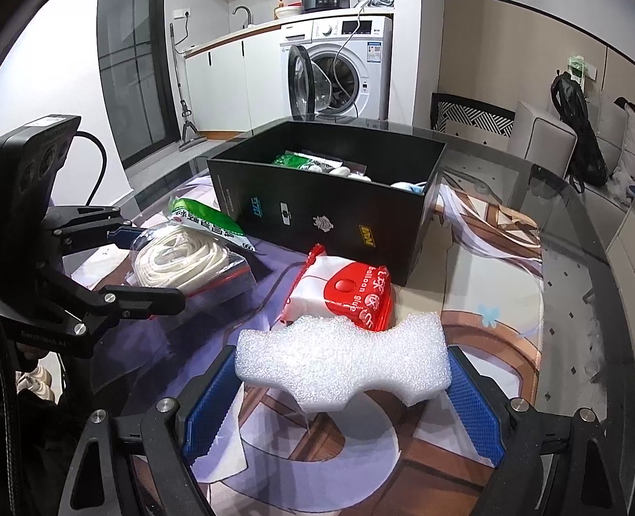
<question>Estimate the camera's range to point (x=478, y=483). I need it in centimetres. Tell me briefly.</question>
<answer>Maybe 8.0 cm.</answer>
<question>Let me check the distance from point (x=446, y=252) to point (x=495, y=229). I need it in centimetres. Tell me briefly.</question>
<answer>Estimated: 7.9 cm.</answer>
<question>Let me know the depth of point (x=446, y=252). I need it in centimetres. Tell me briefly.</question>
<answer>Somewhere near 20.8 cm.</answer>
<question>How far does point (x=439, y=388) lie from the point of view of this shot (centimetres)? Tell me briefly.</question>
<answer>The depth is 8.9 cm.</answer>
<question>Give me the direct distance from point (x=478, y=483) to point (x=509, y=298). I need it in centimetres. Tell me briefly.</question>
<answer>The distance is about 13.7 cm.</answer>
